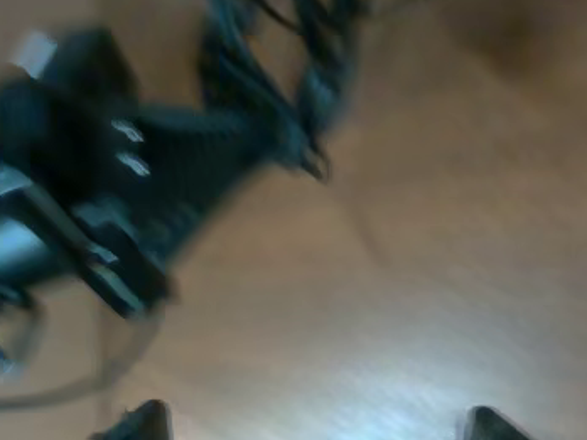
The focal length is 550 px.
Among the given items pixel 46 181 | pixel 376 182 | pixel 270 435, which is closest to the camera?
pixel 46 181

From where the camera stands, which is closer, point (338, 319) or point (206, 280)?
point (338, 319)

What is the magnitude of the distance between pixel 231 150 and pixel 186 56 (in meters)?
0.351

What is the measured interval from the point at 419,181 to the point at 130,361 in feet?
1.786

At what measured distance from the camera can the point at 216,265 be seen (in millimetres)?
491

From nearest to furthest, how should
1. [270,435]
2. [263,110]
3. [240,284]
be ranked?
1. [263,110]
2. [270,435]
3. [240,284]

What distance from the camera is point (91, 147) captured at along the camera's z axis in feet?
0.700

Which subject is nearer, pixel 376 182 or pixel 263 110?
pixel 263 110

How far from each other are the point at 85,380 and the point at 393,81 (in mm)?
763

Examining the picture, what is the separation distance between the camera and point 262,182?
0.423 metres

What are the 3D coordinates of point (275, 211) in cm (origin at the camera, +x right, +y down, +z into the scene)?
(-1.2, -0.6, 40.7)

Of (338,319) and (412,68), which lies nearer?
(412,68)

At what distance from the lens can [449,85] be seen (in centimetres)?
26.9

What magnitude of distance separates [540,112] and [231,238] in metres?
0.293

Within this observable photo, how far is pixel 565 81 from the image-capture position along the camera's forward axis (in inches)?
8.58

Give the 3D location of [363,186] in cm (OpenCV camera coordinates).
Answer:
(4.2, -2.0, 32.5)

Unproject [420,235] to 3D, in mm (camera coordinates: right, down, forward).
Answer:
(67, 8, 285)

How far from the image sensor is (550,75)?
224 millimetres

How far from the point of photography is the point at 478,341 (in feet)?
0.837

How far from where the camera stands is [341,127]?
1.120 feet

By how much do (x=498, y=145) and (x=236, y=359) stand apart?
0.299 metres

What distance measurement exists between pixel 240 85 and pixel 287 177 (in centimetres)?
16.3

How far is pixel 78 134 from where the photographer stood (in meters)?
0.214
